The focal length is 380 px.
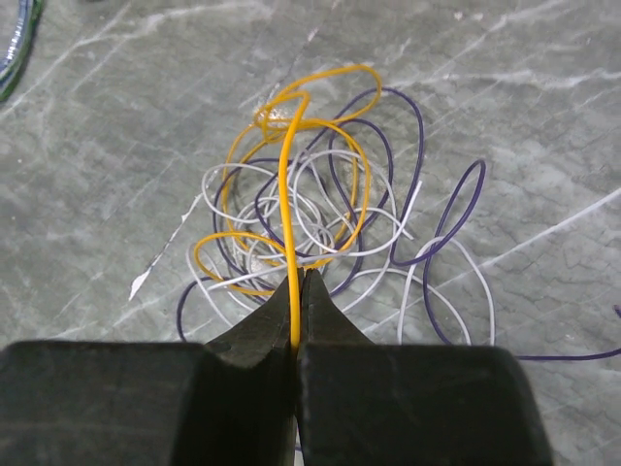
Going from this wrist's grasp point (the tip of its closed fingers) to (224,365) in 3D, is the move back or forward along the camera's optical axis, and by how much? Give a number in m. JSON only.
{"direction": "back", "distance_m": 0.108}

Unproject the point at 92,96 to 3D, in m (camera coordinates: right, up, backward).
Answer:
(-0.166, 0.099, -0.278)

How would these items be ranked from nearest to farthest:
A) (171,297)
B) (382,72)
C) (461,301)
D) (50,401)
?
(50,401) < (461,301) < (382,72) < (171,297)

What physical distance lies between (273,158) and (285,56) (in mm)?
66

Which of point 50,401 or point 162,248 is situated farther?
point 162,248

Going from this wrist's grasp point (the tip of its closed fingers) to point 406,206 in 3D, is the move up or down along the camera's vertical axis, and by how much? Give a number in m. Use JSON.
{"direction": "up", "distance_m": 0.032}

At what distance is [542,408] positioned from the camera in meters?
0.183

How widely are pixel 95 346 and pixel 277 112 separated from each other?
218 millimetres

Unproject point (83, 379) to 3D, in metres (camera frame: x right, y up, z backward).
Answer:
(-0.020, -0.013, -0.032)

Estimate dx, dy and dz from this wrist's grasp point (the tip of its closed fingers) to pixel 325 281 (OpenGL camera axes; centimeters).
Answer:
(1.0, -1.0, -6.9)

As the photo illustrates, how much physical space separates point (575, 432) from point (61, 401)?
0.221m

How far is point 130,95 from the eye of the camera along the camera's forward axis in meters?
0.268

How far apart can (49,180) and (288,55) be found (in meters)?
0.200

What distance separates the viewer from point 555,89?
195 mm

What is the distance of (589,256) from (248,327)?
0.580ft

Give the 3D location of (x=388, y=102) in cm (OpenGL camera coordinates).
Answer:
(4.1, 7.4, -21.8)

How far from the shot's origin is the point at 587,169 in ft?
0.615

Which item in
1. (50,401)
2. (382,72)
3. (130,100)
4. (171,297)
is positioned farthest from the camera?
(130,100)

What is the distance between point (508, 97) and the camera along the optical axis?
0.200m

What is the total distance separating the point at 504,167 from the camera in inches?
7.79

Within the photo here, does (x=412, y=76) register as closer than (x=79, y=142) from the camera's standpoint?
Yes

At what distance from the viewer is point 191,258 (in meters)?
0.243

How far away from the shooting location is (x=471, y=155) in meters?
0.203

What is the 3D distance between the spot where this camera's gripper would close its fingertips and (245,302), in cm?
9.3

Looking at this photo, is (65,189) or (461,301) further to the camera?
(65,189)

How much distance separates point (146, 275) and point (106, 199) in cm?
6.4

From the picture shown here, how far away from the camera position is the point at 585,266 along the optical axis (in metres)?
0.184
